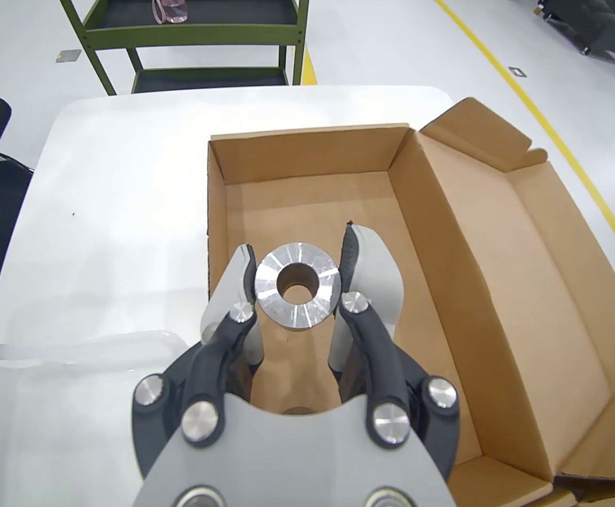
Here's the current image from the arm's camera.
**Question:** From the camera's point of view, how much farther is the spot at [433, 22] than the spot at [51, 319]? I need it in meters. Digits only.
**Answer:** 1.54

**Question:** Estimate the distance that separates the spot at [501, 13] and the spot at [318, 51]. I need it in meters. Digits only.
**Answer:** 2.04

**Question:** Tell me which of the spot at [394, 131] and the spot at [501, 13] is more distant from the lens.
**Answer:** spot at [501, 13]

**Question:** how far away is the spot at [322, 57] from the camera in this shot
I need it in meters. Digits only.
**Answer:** 1.44

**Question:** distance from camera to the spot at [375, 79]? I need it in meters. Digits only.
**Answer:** 1.39

